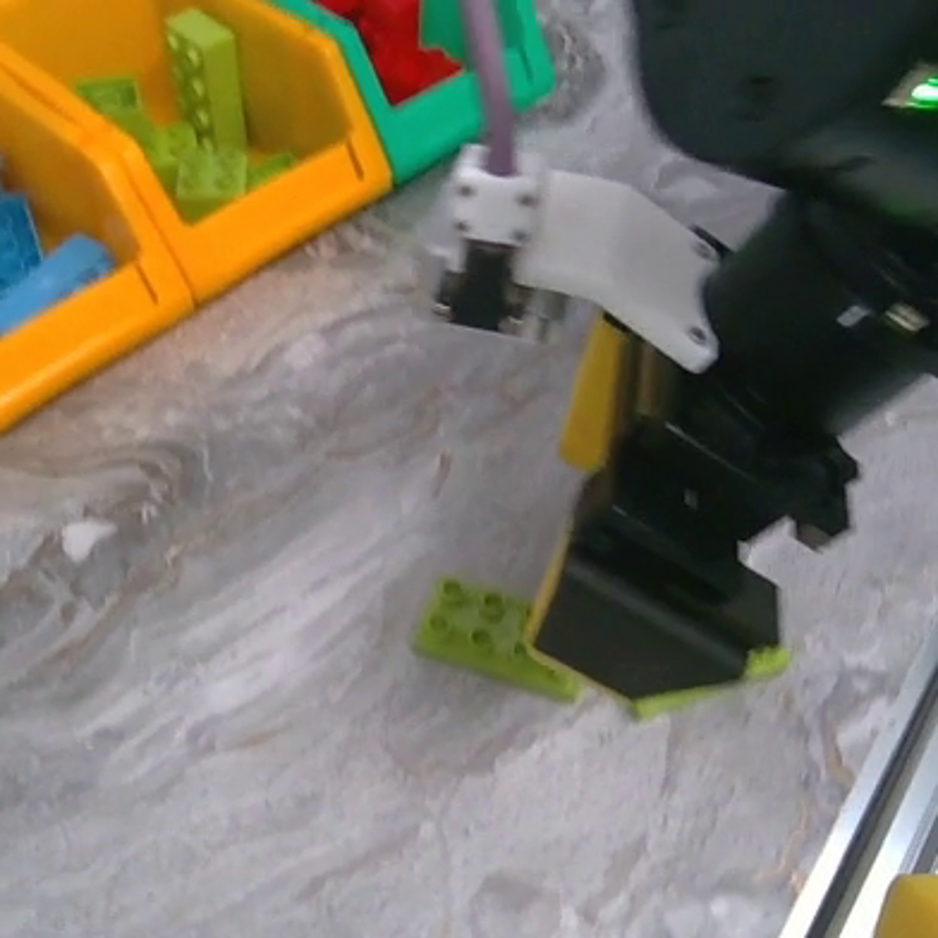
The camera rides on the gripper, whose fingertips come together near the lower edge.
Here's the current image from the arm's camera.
Is the lime lego located at (484,628) on the left or right of the gripper as seen in the photo? Answer: Right
Given the gripper's current pointing direction, how far ahead of the fingertips is the lime lego located at (484,628) in cm? Roughly is fine. Answer: 24 centimeters
